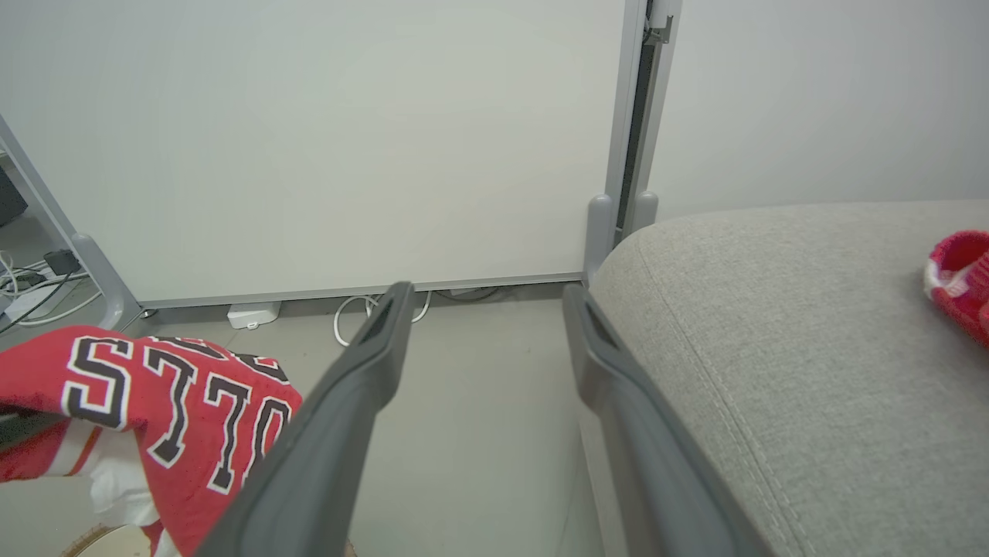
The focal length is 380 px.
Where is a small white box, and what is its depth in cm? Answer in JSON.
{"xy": [249, 316], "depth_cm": 78.3}
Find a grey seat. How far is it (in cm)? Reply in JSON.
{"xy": [819, 374], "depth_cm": 19.1}
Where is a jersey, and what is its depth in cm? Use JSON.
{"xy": [204, 401], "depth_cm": 18.2}
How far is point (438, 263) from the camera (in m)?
0.720
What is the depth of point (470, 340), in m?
0.719
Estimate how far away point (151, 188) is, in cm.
61.5
